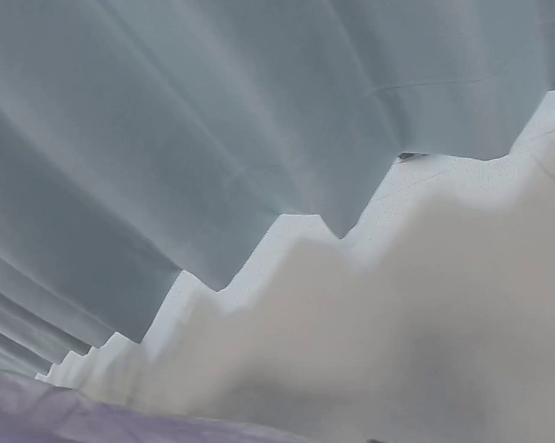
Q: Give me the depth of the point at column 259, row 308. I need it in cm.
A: Estimated at 36.7 cm.
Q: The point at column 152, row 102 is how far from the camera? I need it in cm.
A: Depth: 32.9 cm.
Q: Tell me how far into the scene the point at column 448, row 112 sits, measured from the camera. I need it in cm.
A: 26.3 cm, roughly.
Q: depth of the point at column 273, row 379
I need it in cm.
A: Depth: 28.6 cm.
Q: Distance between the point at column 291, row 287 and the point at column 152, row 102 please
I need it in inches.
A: About 10.1 in apart.
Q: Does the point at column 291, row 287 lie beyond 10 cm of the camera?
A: Yes.
